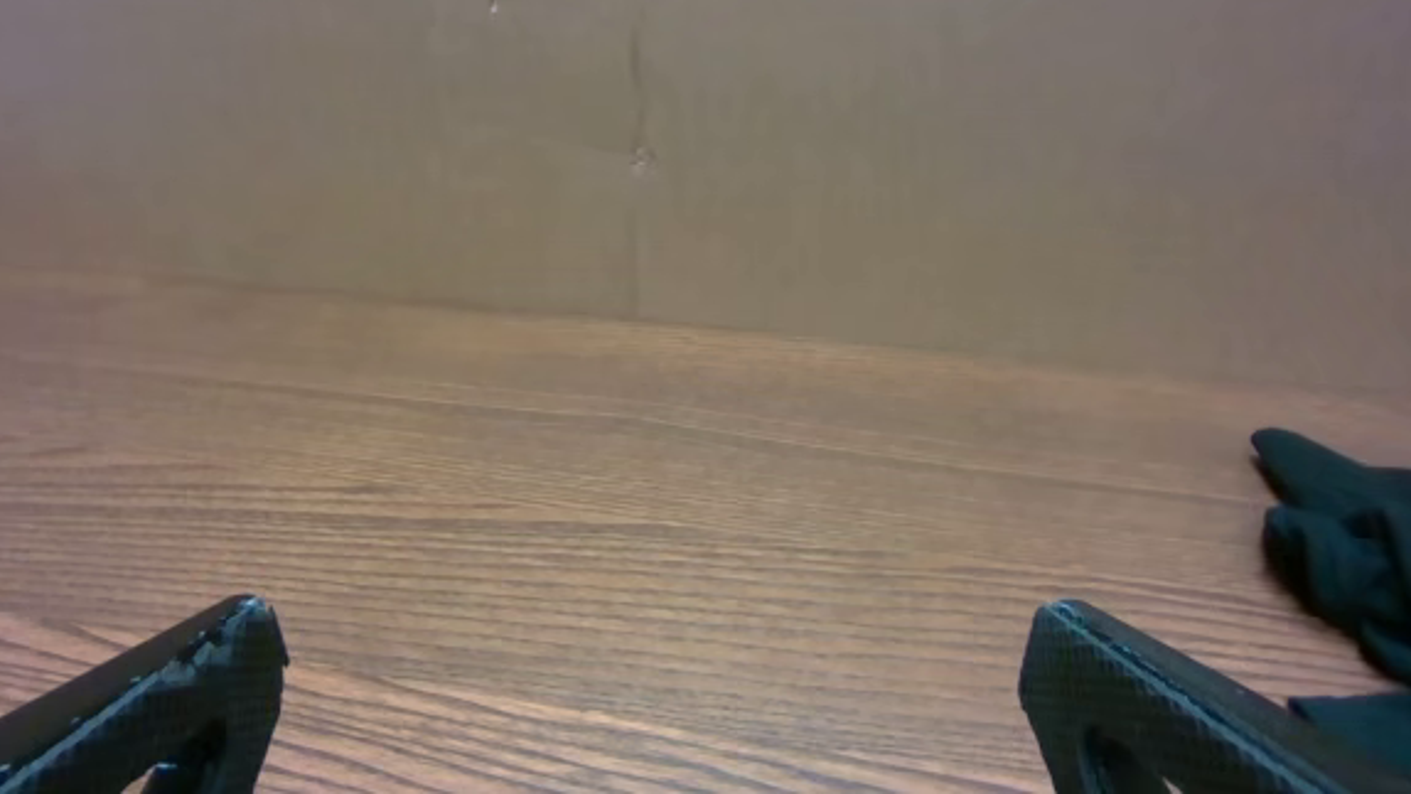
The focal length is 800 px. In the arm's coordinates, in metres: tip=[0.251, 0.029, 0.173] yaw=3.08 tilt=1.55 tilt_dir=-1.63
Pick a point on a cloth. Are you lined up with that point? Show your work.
Cloth: pixel (1355, 527)
Where the gripper would land if lowered vertically: below the image
Offset right in the image ≈ 0.318 m
Offset up in the image ≈ 0.217 m
Image right, in the arm's axes = (cos(yaw), sin(yaw)) = (cos(3.08), sin(3.08)) = (-0.998, 0.062)
Image up, in the arm's axes = (-sin(yaw), cos(yaw)) = (-0.062, -0.998)
Move = offset right × image right + offset up × image up = 0.318 × (-0.998, 0.062) + 0.217 × (-0.062, -0.998) = (-0.331, -0.197) m
New position = tip + move = (0.251, 0.029) + (-0.331, -0.197) = (-0.080, -0.168) m
Length of the move = √((-0.331)² + (-0.197)²) = 0.385 m
Lined up (within 0.02 m)? 0.385 ≥ 0.02, so no
